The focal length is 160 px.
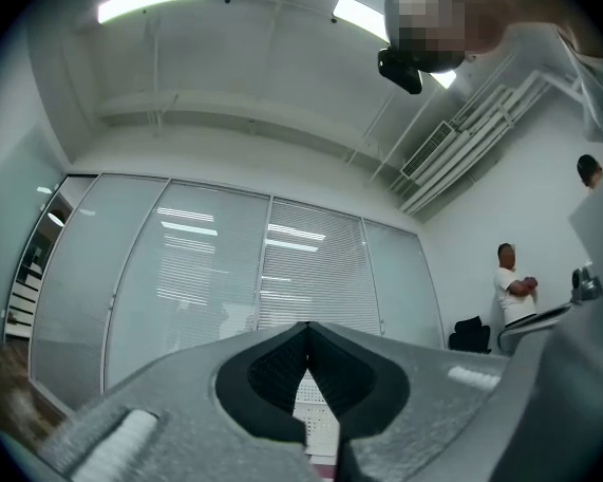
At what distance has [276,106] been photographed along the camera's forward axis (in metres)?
1.749

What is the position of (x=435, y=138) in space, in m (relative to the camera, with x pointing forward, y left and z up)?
(1.387, -1.618, 1.277)

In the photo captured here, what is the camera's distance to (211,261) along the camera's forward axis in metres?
1.133

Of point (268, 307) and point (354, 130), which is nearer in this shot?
point (268, 307)

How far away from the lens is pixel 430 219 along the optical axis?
2.219m

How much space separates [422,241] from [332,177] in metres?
1.736

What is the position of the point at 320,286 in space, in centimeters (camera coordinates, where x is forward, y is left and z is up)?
(130.2, -15.8, -38.9)

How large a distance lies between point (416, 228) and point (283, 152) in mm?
2375

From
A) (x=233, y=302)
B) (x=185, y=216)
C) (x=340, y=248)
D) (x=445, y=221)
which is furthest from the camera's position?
(x=445, y=221)

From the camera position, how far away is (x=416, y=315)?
1.421 meters

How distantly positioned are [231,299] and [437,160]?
2811 mm

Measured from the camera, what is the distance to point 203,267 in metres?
1.088

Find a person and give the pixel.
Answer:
(514, 294)

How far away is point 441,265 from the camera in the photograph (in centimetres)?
181.6

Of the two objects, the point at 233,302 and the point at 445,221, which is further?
the point at 445,221

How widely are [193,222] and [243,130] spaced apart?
1.744 metres

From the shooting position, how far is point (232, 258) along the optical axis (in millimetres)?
1199

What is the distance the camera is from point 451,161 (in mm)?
1473

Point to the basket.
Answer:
(315, 401)
